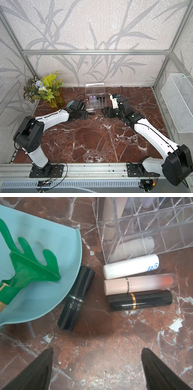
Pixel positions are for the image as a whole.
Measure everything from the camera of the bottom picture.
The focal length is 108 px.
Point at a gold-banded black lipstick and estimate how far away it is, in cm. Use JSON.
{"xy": [139, 300], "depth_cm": 13.1}
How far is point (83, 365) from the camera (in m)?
0.139
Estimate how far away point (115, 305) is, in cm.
13.1
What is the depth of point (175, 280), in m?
0.138
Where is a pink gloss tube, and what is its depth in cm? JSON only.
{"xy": [139, 285], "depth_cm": 13.4}
